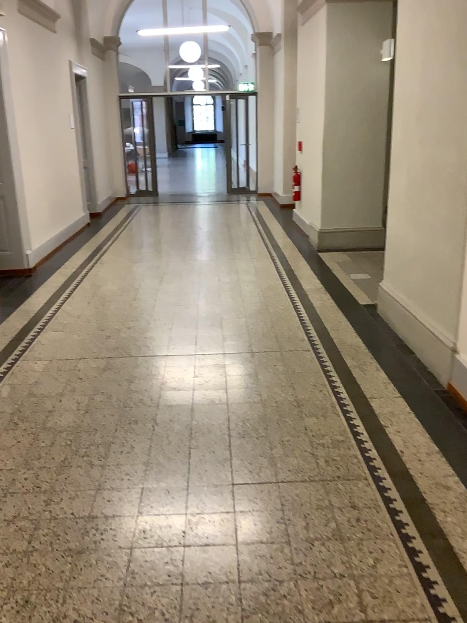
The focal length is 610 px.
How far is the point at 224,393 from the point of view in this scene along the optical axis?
12.0ft

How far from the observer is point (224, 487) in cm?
272

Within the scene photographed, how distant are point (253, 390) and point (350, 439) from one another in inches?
30.6

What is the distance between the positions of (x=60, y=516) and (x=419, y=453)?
5.42 ft

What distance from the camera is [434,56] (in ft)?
12.3

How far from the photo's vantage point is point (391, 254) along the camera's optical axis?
15.5 ft

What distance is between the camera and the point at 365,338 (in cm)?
441

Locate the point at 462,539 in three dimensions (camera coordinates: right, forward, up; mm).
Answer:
(863, 2338, -858)

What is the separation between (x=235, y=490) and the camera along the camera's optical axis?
2699mm

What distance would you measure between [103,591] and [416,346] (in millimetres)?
2722

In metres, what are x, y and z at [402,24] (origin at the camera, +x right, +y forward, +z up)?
(1.13, 4.08, 1.92)

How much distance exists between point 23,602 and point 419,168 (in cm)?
338

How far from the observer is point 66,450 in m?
3.05

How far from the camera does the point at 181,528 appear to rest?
246 cm

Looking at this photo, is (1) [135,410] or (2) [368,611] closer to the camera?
(2) [368,611]

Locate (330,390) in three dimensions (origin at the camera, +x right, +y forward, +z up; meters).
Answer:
(0.58, 3.65, -0.47)

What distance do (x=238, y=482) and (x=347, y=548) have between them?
2.00 feet

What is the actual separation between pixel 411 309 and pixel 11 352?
2.83m

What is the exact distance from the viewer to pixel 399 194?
448 cm
